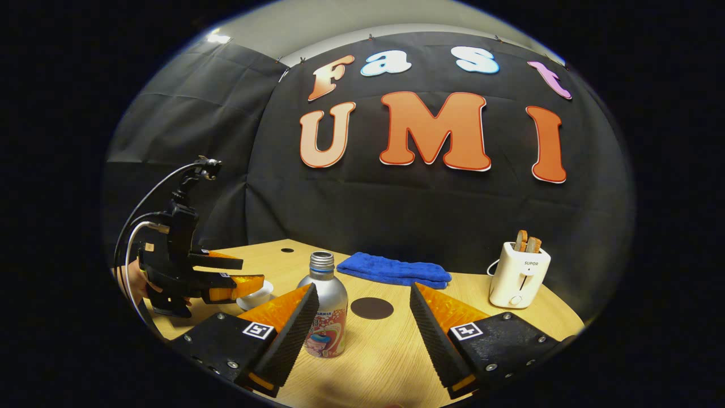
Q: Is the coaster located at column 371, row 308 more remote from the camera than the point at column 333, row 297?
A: yes
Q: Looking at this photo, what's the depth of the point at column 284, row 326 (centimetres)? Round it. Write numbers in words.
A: eight centimetres
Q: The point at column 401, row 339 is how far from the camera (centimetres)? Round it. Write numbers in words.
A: twenty-two centimetres
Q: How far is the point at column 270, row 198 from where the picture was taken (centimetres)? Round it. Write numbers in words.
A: seventy-four centimetres
